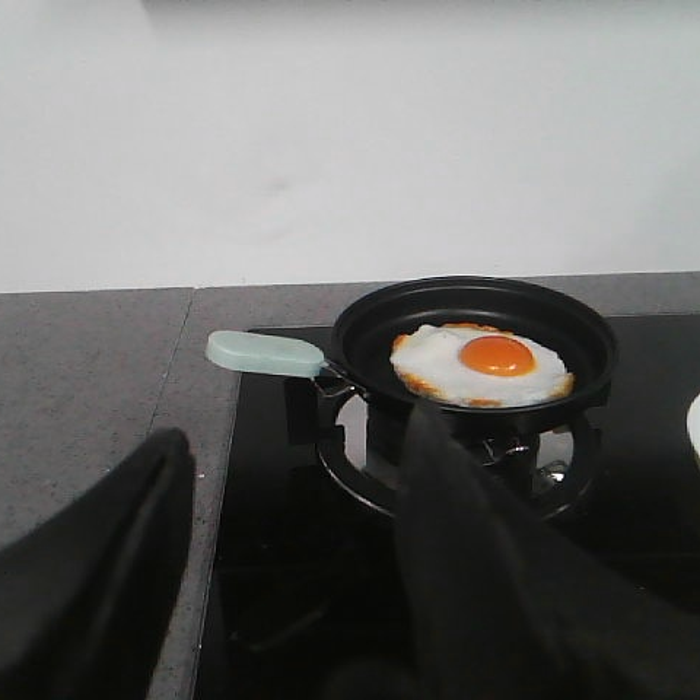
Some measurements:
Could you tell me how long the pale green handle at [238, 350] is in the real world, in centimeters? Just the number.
6.4
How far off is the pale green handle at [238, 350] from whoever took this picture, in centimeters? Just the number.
36.5
